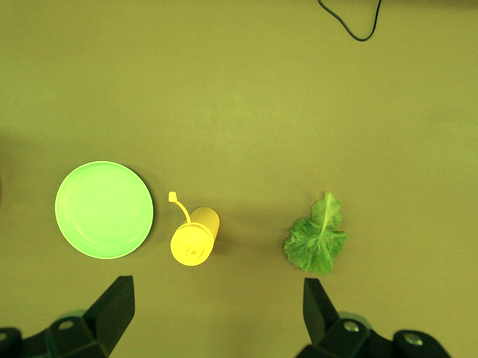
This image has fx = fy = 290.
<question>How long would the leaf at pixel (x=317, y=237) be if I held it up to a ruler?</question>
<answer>16.0cm</answer>
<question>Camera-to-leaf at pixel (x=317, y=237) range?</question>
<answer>57.8cm</answer>
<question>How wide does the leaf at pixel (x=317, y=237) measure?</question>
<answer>10.7cm</answer>
